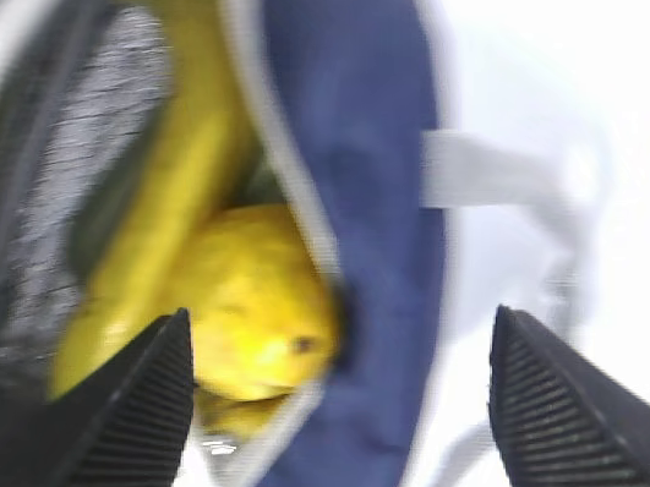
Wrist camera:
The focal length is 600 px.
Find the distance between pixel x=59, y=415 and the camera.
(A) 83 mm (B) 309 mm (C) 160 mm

(A)

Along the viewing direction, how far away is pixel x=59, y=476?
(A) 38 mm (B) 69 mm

(B)

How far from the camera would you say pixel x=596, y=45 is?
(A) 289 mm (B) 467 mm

(A)

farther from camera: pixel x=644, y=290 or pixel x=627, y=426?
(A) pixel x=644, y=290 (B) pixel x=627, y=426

(A)

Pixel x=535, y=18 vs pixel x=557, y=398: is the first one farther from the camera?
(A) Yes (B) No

(A)

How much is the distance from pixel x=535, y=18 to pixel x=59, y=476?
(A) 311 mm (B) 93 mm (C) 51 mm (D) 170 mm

(A)

